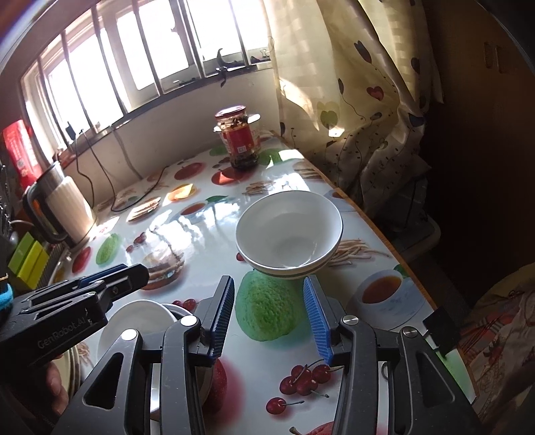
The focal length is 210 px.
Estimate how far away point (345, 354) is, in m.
0.06
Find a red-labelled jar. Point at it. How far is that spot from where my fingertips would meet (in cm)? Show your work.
Where the fingertips would meet: at (268, 284), depth ≈ 12.9 cm
Red-labelled jar: at (236, 135), depth ≈ 37.7 cm
Forward = object depth - fingertip depth = 37.7 - 12.9 = 24.8 cm
Right of the fingertips ≈ -6.1 cm
Down from the fingertips ≈ -22.0 cm
Total distance = √(forward² + right² + down²) = √(24.8² + (-6.1)² + (-22.0)²) = 33.7 cm
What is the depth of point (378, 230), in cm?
24.7
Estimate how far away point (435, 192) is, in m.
0.60
